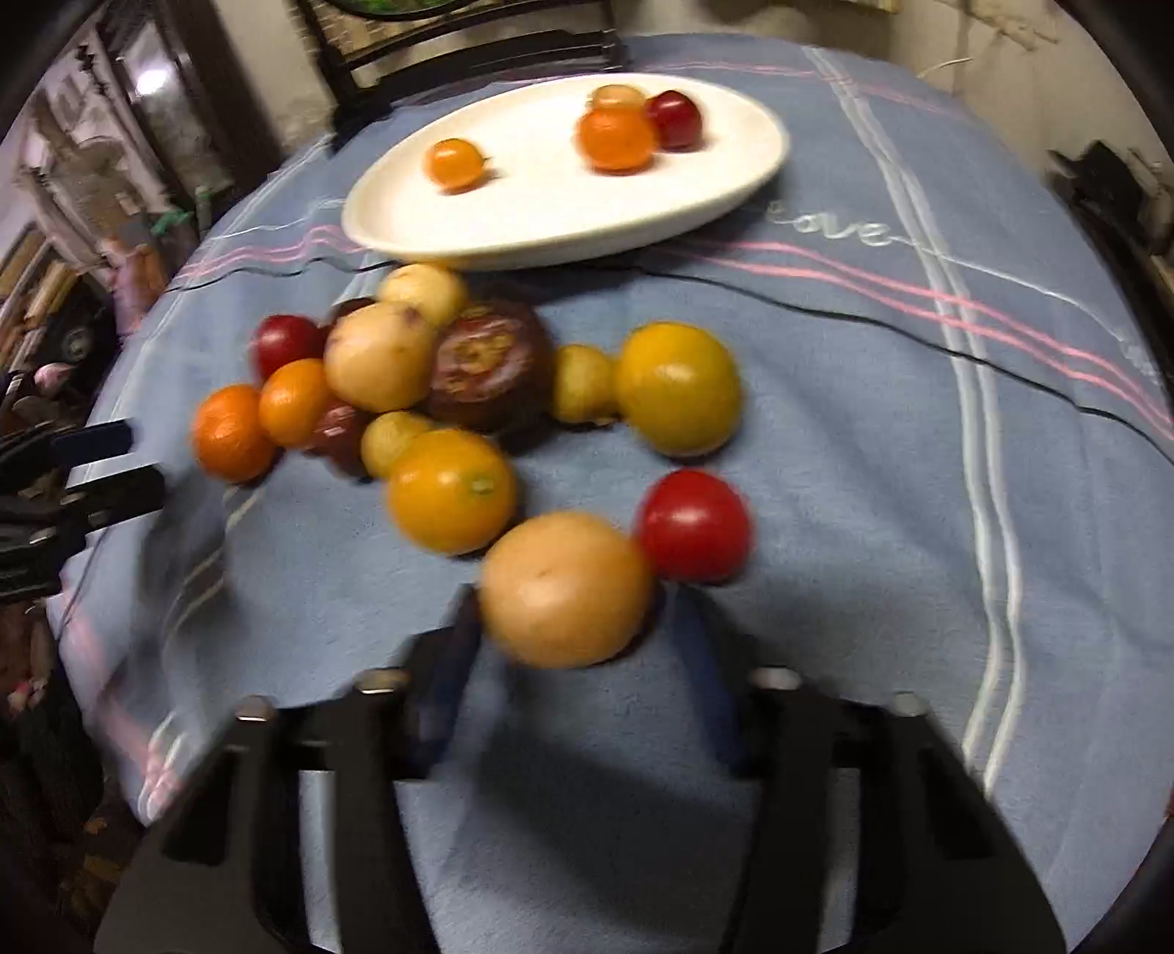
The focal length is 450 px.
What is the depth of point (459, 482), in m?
0.116
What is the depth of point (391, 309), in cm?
13.5
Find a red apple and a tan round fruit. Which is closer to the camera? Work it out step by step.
Red apple: at (283, 339), depth ≈ 16.9 cm
Tan round fruit: at (569, 584), depth ≈ 10.4 cm
Compare the depths: 10.4 < 16.9
Closer to the camera: tan round fruit
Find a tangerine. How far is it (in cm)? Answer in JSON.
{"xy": [234, 448], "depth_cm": 15.2}
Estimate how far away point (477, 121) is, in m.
0.258
